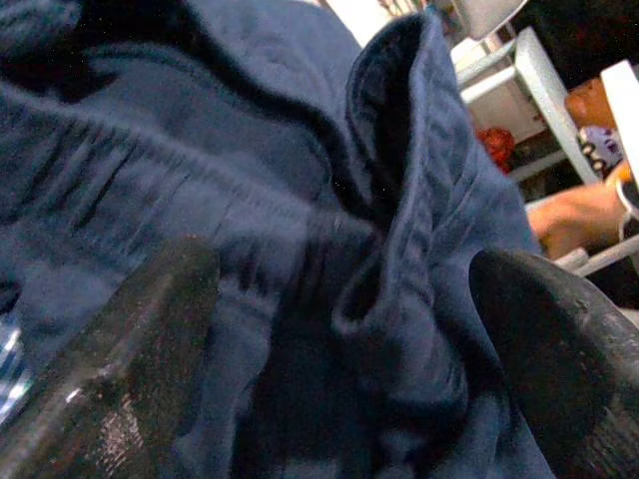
pixel (572, 404) range from camera: 64 millimeters
pixel (89, 215) depth beyond pixel (167, 381): 32 millimeters
range pixel (167, 381) to pixel (572, 404): 67 millimeters
depth at pixel (340, 137): 129 millimeters
pixel (253, 146) depth estimate: 125 millimeters
depth order pixel (159, 389) vs pixel (348, 401) - farther: Pixel (348, 401)
straight-line distance pixel (348, 401) to pixel (89, 215): 81 millimeters
d(pixel (340, 137), pixel (159, 389)): 90 millimeters
